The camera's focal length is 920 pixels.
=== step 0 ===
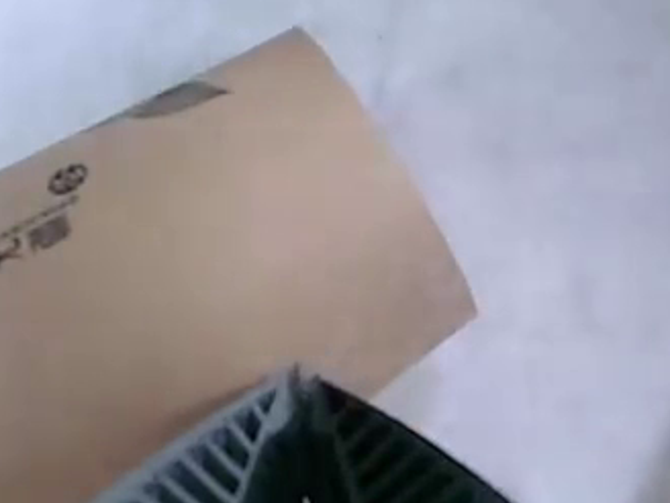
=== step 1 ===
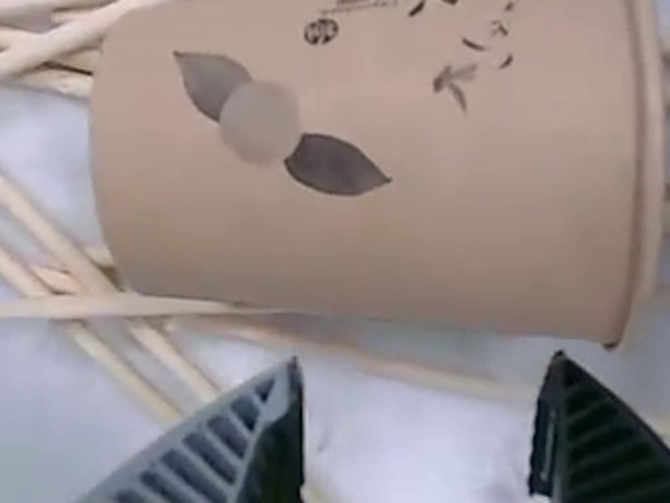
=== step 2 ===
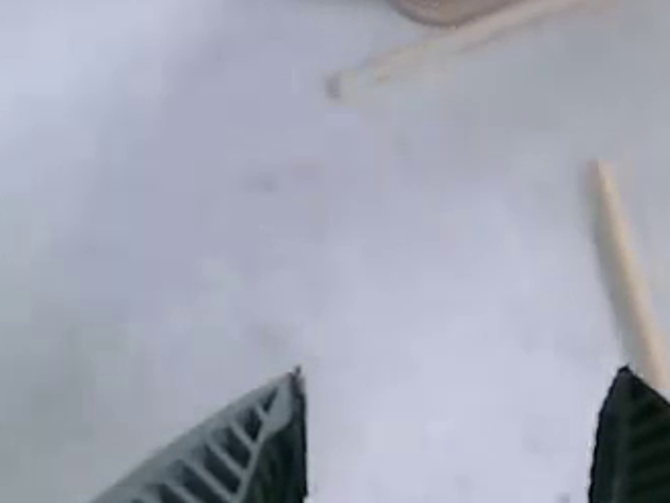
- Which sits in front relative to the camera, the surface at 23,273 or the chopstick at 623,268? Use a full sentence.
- Of the surface at 23,273 and the chopstick at 623,268, the shallower in depth is the chopstick at 623,268.
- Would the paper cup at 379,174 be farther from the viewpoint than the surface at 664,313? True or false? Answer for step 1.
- false
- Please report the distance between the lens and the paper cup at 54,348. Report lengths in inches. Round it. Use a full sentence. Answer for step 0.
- The distance between the lens and the paper cup at 54,348 is 5in.
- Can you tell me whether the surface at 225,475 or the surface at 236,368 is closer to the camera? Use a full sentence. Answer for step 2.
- Between the surface at 225,475 and the surface at 236,368, the one closer to the camera is the surface at 225,475.
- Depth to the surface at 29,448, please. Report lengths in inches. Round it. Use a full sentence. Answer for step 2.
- The z-distance from the camera to the surface at 29,448 is 10in.
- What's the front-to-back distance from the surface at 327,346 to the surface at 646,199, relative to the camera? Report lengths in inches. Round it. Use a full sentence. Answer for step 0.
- Measured from the camera, the surface at 646,199 sits behind the surface at 327,346 by 1in.
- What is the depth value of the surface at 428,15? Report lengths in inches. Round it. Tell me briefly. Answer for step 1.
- The scene depth at the surface at 428,15 is 5in.
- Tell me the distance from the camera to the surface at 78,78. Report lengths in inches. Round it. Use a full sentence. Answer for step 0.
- The z-distance from the camera to the surface at 78,78 is 8in.
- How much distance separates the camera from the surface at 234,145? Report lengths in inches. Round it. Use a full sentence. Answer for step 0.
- From where the picture was taken, the surface at 234,145 is about 5in away.
